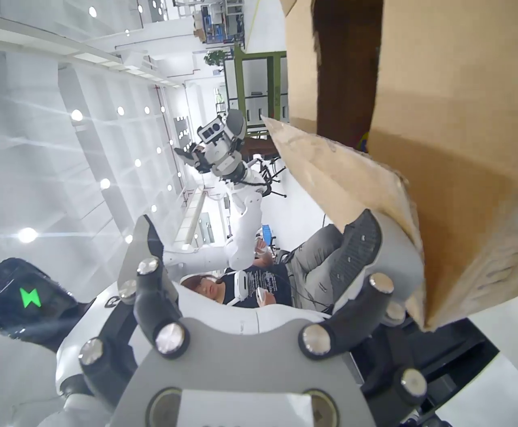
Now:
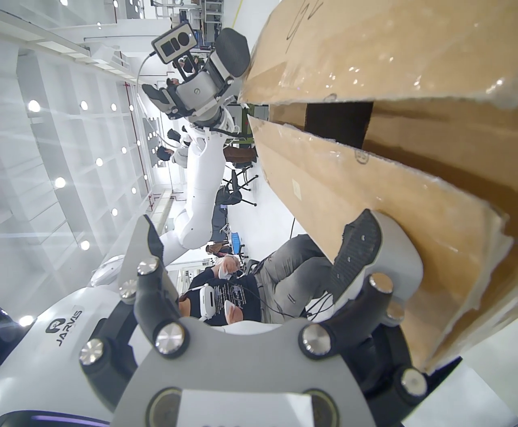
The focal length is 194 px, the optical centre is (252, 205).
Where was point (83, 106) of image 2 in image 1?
[120, 112]
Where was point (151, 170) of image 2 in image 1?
[184, 168]
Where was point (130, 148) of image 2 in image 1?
[164, 147]
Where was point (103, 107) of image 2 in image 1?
[138, 111]
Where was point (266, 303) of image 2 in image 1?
[297, 291]
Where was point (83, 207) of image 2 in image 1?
[127, 205]
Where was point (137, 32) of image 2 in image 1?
[162, 34]
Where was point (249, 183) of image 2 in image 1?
[278, 175]
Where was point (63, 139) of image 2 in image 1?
[105, 144]
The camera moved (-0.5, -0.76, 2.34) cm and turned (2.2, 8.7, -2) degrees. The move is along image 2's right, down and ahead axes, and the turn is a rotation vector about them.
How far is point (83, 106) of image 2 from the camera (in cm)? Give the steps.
Same point in image 1: (120, 112)
Lens distortion: too large to triangulate
Estimated depth ≈ 594.9 cm
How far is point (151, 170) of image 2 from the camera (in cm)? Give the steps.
Same point in image 1: (184, 168)
Lens distortion: small
With the camera's turn undone = (184, 168) rotated by (-2.2, -8.7, 2) degrees = (151, 170)
Parallax in x = 151 - 151 = 0 px, too small to triangulate
Estimated depth ≈ 754.3 cm
